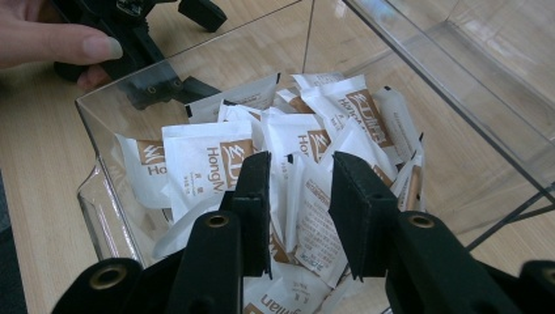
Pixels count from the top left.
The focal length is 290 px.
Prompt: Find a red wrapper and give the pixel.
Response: I can't tell, because I don't see any red wrapper.

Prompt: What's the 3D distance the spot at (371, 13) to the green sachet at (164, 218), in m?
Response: No green sachet in view, so I can't say.

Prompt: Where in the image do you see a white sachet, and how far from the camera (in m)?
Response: (308, 216), 0.139 meters

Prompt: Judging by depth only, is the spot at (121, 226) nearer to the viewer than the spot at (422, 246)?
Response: nope

